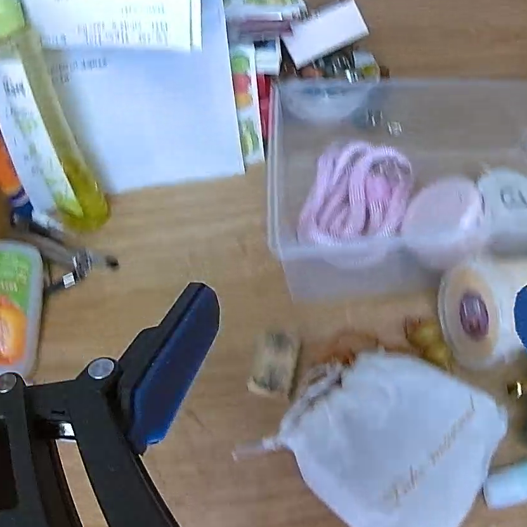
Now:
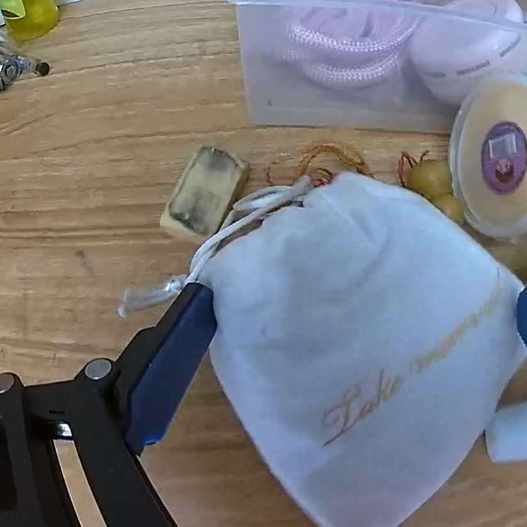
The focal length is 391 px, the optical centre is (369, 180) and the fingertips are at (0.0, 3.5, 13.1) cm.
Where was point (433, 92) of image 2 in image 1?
[422, 265]
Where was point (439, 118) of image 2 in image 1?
[429, 284]
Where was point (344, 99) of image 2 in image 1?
[360, 278]
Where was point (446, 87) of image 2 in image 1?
[431, 261]
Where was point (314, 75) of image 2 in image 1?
[336, 263]
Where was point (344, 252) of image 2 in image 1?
[374, 407]
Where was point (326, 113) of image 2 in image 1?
[349, 290]
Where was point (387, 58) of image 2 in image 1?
[386, 245]
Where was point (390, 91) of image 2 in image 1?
[392, 268]
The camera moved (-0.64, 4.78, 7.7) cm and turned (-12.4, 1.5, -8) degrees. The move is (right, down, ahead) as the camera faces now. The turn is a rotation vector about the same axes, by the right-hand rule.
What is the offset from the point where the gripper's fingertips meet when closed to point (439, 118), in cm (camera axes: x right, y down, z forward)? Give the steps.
In image 1: (429, 284)
Lens distortion: small
With the camera's turn undone = (429, 284) rotated by (12.4, -1.5, 8) degrees = (408, 203)
Shift in y = 203 − 118 = 85 px
Pixels from centre = 203 − 180 = 23 px
Depth = (focal length × move down − pixels from centre × move ahead) ÷ shift = (391 × 4.78 − 23 × 7.7) ÷ 85 = (1868.98 − 177.1) ÷ 85 = 1691.88 ÷ 85 = 19.9 cm
Right of the camera = (x − centre x) × depth ÷ focal length = (439 − 369) × 19.9 ÷ 391 = 3.6 cm
Down from the camera = (y − centre y) × depth ÷ focal length = (118 − 180) × 19.9 ÷ 391 = -3.2 cm
From the fingertips = (right, down, depth) − fingertips = (3.6, -3.2, 19.9) − (0.0, 3.5, 13.1) = (3.6, -6.7, 6.8) cm
Would the fingertips close on that exact spot? no
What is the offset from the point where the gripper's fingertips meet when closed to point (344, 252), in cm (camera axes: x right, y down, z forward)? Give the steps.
In image 1: (374, 407)
Lens distortion: too large to triangulate
Estimated depth ≈ 11.3 cm
Right of the camera = (x − centre x) × depth ÷ focal length = (344 − 369) × 11.3 ÷ 391 = -0.7 cm
Down from the camera = (y − centre y) × depth ÷ focal length = (252 − 180) × 11.3 ÷ 391 = 2.1 cm
From the fingertips = (right, down, depth) − fingertips = (-0.7, 2.1, 11.3) − (0.0, 3.5, 13.1) = (-0.7, -1.4, -1.8) cm
Would the fingertips close on that exact spot? maybe
